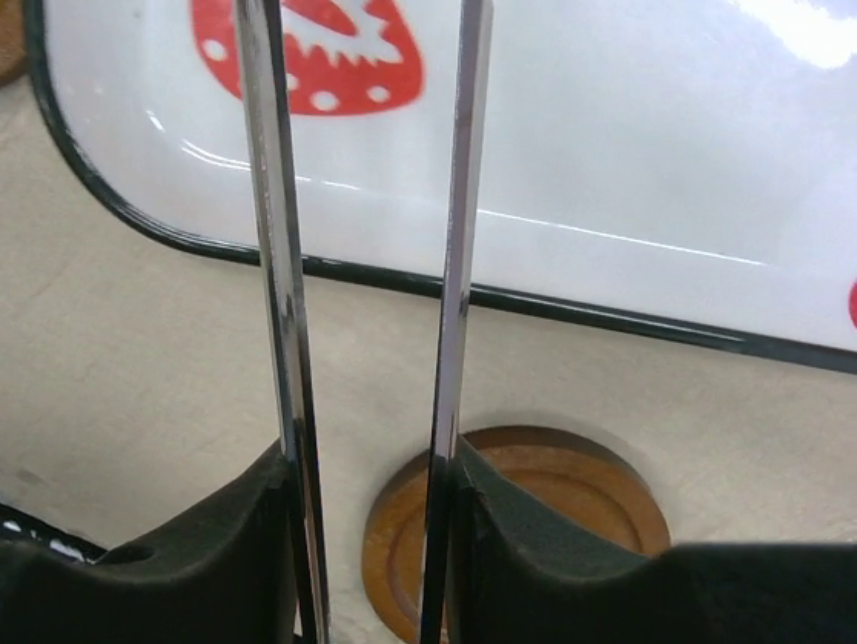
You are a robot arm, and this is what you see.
Query: The white strawberry tray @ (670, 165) — how far ahead of the fingertips along the approach axis in mm? No need to be exact.
Result: 62 mm.
Query: How far away from the fingertips is the brown saucer @ (572, 472) in mm? No need to be exact.
Result: 81 mm.
Query: Lateral shift needed to align the end effector with the white strawberry tray in mm? No need to be exact.
Result: 80 mm right.
